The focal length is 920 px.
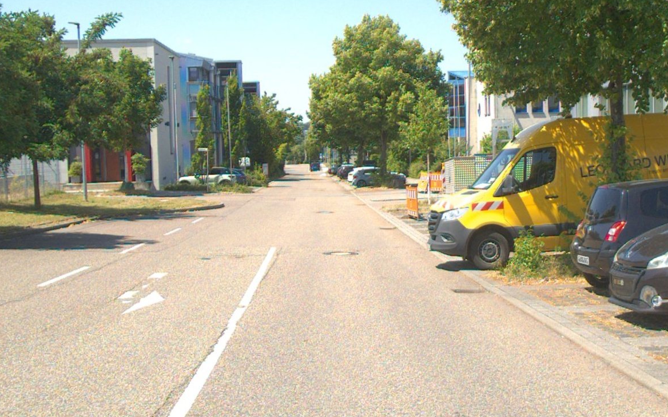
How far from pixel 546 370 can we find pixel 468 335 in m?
1.95

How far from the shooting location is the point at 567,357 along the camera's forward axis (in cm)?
840

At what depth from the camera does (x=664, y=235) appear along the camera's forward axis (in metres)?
9.86

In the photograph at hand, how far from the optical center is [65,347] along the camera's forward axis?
9638 mm

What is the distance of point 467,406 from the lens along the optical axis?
665 centimetres

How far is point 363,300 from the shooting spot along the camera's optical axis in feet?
42.3

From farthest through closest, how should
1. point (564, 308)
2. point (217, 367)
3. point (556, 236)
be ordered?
point (556, 236) → point (564, 308) → point (217, 367)

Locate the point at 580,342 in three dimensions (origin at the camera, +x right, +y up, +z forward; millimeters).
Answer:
(2472, -1286, 9179)

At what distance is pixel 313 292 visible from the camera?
46.0 feet

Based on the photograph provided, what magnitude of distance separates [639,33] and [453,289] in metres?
4.62

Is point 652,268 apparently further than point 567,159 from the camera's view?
No

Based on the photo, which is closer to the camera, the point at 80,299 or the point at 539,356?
the point at 539,356

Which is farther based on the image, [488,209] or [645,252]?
[488,209]

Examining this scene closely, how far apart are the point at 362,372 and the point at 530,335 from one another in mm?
2525

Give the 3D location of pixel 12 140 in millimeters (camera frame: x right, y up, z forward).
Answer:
(-7331, 1492, 21596)

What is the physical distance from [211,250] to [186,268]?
4.12m

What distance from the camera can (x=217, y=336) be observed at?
33.5 feet

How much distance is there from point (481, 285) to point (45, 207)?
2813 cm

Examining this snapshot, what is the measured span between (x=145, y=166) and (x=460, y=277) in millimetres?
48978

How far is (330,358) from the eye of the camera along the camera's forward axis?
28.4 feet

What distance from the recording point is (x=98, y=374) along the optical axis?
817cm

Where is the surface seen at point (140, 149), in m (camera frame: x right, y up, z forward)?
(-12.18, 3.53, 59.17)

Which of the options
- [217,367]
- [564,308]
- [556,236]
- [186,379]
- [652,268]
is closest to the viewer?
[186,379]
